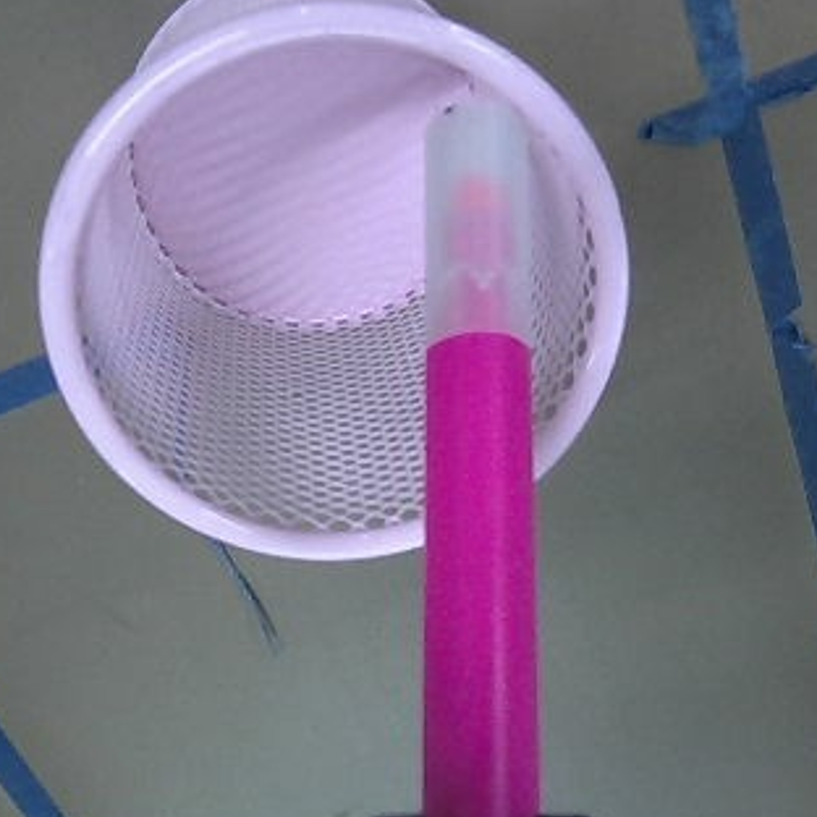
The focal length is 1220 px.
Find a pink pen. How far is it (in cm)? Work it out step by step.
Position in the image: (480, 485)
Endpoints: (424, 588), (532, 587)
Apparent size = √((532 - 424)² + (588 - 587)²) = 108 px
Real size ≈ 1.4 cm
Depth = focal length · real size / apparent size = 1220 · 1.4 / 108 = 15.8 cm
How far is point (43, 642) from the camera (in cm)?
32.6
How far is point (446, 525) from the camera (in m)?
0.16
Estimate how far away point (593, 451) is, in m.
0.32
